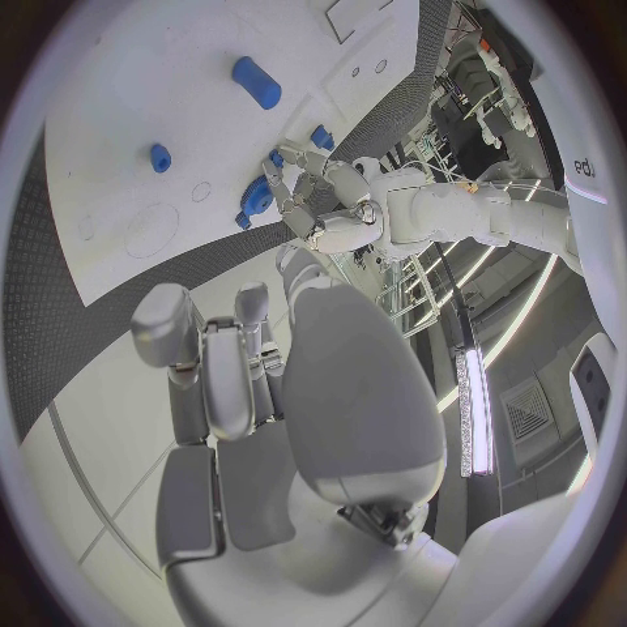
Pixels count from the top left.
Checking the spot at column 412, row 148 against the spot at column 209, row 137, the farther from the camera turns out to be the spot at column 412, row 148.
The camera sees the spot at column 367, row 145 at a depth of 36.8 cm.
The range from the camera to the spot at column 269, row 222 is 37.0 cm.
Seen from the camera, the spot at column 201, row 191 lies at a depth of 15.9 cm.
